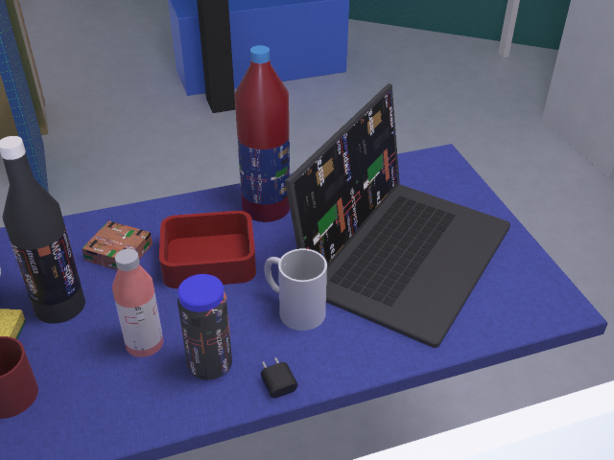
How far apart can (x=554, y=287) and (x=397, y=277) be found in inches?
10.09

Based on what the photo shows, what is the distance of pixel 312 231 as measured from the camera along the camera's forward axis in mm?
1119

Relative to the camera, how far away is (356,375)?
1036mm

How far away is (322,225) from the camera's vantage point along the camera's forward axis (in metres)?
1.14

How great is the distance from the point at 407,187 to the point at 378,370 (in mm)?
434

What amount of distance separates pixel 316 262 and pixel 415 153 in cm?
47.4

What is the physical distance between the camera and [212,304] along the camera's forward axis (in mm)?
936

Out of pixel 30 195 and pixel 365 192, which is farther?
pixel 365 192

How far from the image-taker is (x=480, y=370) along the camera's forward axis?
2.19m

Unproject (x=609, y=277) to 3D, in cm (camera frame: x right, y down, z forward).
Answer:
(105.4, 16.5, 250.6)

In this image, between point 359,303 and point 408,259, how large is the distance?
13.4 cm

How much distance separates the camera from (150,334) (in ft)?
3.41

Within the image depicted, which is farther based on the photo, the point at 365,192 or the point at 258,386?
the point at 365,192

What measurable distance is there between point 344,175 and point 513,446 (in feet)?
2.52

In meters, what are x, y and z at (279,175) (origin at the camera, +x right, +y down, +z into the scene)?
(-0.047, -0.093, 1.245)

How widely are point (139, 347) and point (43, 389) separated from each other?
139 millimetres

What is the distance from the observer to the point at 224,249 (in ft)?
4.06

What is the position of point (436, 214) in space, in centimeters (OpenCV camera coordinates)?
(23.3, -2.8, 129.8)

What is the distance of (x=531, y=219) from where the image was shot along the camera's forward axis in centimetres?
274.8

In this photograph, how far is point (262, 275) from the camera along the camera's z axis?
1.19 meters
